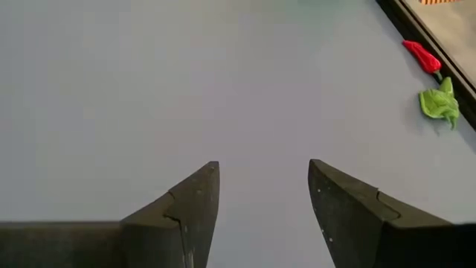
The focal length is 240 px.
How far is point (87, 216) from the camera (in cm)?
15.8
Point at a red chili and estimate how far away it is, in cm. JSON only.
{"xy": [430, 63], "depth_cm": 28.5}
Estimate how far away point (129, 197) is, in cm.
16.8
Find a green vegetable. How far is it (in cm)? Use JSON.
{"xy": [439, 103], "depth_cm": 24.8}
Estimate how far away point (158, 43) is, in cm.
23.4
